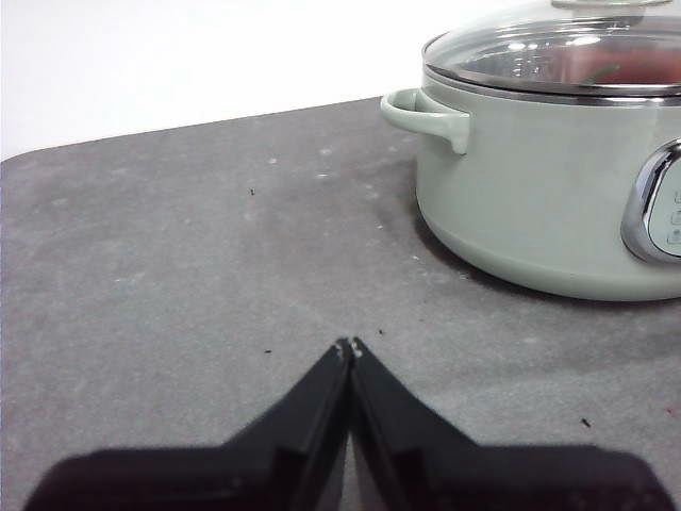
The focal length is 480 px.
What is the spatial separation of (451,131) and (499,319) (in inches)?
4.83

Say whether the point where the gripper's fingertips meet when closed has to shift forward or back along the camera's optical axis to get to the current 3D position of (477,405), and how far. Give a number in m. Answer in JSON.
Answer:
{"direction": "forward", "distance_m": 0.125}

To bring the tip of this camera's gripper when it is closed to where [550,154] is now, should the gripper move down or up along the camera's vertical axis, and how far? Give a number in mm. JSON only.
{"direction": "up", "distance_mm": 81}

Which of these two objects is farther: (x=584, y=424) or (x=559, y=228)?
(x=559, y=228)

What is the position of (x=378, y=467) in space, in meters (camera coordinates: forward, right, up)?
(0.084, 0.005, -0.037)

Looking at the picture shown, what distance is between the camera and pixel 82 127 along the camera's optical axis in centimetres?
72.3

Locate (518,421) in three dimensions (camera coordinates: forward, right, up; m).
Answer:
(0.247, 0.087, -0.084)

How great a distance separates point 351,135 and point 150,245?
307 mm

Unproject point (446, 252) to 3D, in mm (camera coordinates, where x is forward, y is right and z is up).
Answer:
(383, 78, 3)

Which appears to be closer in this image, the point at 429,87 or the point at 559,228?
the point at 559,228

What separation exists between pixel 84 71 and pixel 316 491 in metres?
0.768

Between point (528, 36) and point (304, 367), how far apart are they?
0.328m

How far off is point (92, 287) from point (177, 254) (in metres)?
0.070

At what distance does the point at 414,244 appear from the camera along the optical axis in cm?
39.8

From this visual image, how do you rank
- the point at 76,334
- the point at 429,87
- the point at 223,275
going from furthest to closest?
the point at 223,275 → the point at 76,334 → the point at 429,87

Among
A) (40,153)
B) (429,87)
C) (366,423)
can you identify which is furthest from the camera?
(40,153)

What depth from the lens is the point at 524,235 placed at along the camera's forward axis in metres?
0.291

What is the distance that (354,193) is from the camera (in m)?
0.488

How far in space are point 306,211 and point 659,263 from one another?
0.967ft

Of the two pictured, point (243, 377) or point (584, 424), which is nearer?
point (584, 424)

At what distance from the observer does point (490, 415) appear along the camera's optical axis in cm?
25.1

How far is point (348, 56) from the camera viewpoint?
2.498 ft

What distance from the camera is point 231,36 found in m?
0.708

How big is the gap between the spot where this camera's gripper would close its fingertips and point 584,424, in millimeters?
169

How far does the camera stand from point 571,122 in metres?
0.246

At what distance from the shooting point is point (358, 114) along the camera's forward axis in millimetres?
708

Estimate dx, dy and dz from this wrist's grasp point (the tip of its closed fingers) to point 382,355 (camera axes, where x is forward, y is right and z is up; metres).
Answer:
(0.163, 0.021, -0.034)
